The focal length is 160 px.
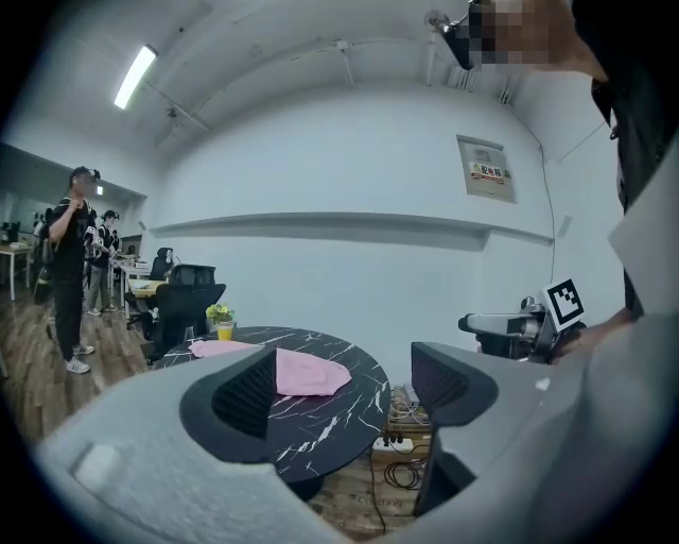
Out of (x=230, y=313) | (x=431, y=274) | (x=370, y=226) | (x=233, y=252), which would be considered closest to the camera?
(x=230, y=313)

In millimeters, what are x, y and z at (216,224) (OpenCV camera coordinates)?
(-1409, -487, 1502)

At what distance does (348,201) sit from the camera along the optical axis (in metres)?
1.017

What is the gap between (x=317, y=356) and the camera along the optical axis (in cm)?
61.1

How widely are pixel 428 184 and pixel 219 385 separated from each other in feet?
3.981

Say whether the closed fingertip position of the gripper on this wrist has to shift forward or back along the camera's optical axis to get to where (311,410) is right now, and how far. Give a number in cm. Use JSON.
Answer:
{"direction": "forward", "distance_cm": 20.9}

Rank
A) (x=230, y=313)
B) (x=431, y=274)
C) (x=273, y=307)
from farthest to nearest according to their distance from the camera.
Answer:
(x=273, y=307) > (x=431, y=274) > (x=230, y=313)

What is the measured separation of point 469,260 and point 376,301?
726 millimetres

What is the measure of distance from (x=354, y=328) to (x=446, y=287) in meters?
0.696

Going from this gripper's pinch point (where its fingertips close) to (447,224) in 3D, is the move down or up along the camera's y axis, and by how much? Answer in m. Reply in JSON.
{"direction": "up", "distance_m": 0.345}

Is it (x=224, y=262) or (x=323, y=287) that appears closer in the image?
(x=323, y=287)

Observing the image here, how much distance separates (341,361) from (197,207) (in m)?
2.174

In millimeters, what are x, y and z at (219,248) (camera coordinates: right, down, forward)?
(-1319, -214, 1463)

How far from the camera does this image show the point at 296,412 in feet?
0.997

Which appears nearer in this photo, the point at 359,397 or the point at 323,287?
the point at 359,397

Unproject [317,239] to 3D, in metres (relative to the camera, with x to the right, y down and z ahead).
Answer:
(-0.189, -0.218, 1.208)

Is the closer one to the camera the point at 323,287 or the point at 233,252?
the point at 323,287

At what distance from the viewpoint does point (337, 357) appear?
619 mm

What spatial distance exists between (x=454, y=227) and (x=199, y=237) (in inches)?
102.62

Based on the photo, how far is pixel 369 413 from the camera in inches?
12.73

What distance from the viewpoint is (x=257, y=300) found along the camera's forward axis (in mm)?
1296

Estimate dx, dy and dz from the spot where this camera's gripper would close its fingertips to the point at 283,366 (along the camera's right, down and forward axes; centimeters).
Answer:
(-20.9, 28.2, 37.2)

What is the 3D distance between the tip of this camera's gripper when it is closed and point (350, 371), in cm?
52.8

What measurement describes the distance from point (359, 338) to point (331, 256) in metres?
0.624

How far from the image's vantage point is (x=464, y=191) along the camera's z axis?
85.3cm

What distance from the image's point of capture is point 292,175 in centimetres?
114.0

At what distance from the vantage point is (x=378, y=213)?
38.20 inches
